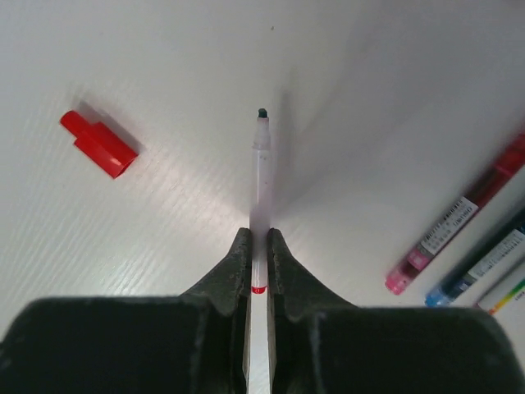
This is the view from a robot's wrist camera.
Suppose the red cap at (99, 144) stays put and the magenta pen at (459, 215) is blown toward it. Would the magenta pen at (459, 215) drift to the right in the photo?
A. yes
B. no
B
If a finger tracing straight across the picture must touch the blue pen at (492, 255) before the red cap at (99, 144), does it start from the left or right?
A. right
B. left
A
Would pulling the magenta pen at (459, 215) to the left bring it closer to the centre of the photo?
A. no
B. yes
B
